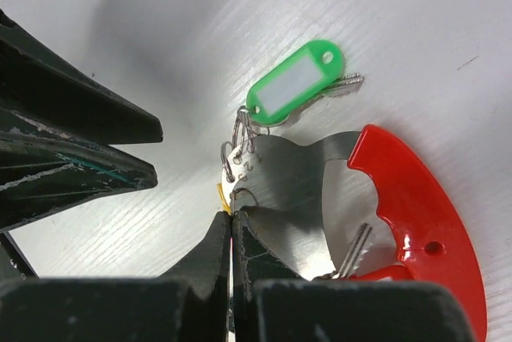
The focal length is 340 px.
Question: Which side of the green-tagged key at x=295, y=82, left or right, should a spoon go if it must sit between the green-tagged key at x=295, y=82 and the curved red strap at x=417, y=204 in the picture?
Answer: right

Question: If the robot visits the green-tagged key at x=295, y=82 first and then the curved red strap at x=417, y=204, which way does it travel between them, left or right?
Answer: right

